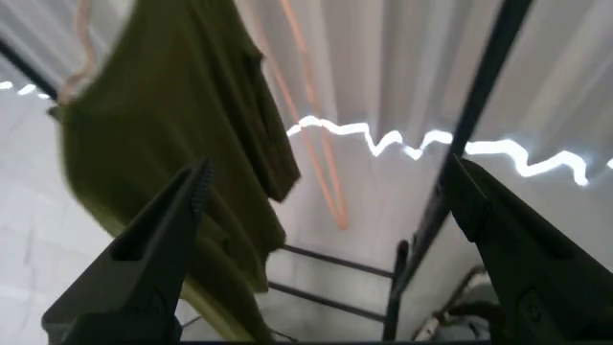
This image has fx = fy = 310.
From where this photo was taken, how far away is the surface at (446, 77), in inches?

around 39.0in

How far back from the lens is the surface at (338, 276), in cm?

around 104.0cm

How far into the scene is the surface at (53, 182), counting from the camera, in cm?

around 143.6cm

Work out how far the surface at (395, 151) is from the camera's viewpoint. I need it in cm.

around 127.1cm

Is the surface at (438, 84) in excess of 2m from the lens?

no

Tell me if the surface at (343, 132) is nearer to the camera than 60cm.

no

